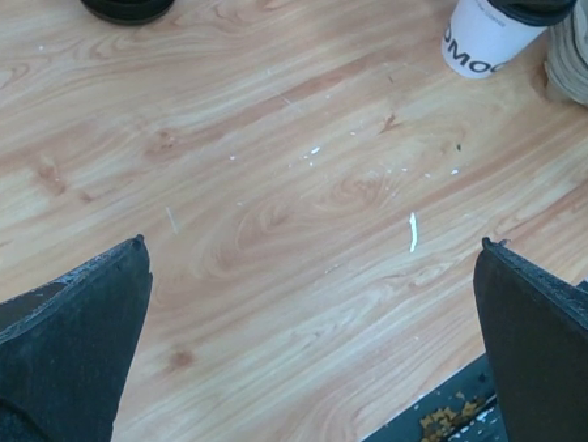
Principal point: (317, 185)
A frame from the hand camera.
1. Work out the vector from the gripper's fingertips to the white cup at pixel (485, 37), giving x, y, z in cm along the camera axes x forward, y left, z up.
(33.0, -14.4, 14.4)
